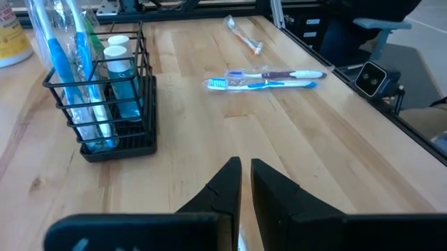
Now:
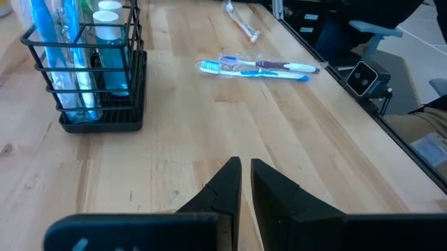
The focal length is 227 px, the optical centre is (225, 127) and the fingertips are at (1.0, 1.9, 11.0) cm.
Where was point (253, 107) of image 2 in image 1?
[263, 119]
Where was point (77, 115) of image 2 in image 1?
[96, 145]
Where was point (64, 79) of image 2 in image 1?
[82, 114]
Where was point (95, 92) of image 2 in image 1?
[110, 122]
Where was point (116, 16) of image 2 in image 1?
[125, 49]
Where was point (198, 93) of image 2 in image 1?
[207, 110]
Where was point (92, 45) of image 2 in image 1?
[105, 80]
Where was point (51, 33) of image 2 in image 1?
[68, 74]
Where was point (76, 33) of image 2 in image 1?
[90, 70]
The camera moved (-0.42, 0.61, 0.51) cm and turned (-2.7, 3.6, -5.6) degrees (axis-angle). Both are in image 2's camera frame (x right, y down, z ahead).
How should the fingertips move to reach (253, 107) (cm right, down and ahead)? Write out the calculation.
Match in image 1: (263, 119)
Lens distortion: small
Without the rotation = (263, 119) rotated by (2.7, -3.6, 5.6) degrees = (250, 111)
Parallax in y = 111 - 107 = 4 px, too small to triangulate
Depth by eye ≈ 31.1 cm
Right of the camera = (x - centre x) * depth / focal length = (253 - 225) * 31.1 / 227 = 3.8 cm
Down from the camera = (y - centre y) * depth / focal length = (107 - 127) * 31.1 / 227 = -2.7 cm
From the fingertips = (right, down, depth) - fingertips = (3.8, -2.7, 31.1) - (1.0, 1.9, 11.0) = (2.8, -4.6, 20.1) cm
Would the fingertips close on that exact spot? no
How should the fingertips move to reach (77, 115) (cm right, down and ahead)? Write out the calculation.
Match in image 1: (96, 145)
Lens distortion: small
Without the rotation = (96, 145) rotated by (2.7, -3.6, 5.6) degrees = (76, 121)
Parallax in y = 121 - 115 = 6 px, too small to triangulate
Depth by eye ≈ 22.9 cm
Right of the camera ≈ -15.1 cm
Down from the camera ≈ -1.3 cm
From the fingertips = (right, down, depth) - fingertips = (-15.1, -1.3, 22.9) - (1.0, 1.9, 11.0) = (-16.1, -3.2, 11.9) cm
Would the fingertips close on that exact spot? no
